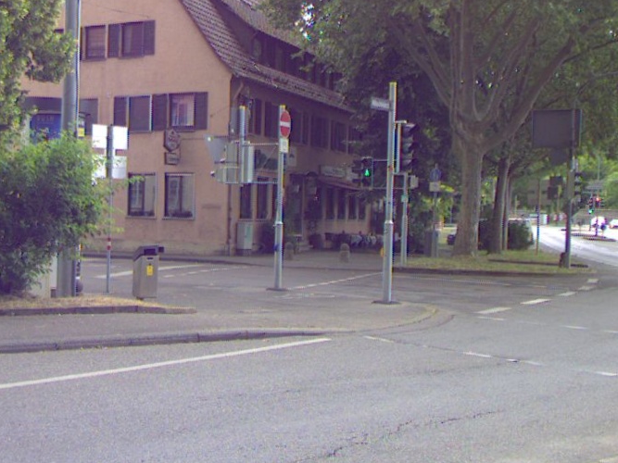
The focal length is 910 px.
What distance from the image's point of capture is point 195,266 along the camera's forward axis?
1034 inches

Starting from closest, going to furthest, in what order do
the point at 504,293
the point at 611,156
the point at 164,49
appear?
the point at 504,293 < the point at 164,49 < the point at 611,156

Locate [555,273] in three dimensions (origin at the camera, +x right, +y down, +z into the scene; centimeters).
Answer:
(670, 114, 2797)

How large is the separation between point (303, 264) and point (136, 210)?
9805 millimetres

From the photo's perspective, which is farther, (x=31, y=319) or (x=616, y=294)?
(x=616, y=294)

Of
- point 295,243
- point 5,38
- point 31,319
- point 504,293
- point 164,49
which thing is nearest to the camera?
point 31,319

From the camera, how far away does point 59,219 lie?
12501mm

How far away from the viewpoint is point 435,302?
57.5 ft

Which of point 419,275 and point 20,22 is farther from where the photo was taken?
point 419,275

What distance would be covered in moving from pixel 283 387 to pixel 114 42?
1142 inches

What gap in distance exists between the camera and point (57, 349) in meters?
9.40

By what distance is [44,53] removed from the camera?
12.2 meters

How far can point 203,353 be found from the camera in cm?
1002

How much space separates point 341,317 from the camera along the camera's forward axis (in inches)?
548

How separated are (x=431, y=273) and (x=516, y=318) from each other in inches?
431

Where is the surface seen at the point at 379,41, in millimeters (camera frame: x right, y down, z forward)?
(2486, -6898, 35868)

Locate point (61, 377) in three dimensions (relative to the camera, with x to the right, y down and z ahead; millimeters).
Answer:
(-2213, 1273, 7989)

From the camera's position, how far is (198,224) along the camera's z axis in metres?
34.2

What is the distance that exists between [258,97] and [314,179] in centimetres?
787

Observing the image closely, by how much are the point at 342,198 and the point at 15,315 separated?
1463 inches

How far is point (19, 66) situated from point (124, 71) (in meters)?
23.5

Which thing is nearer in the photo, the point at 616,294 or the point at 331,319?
the point at 331,319

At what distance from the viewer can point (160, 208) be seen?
34.7 m
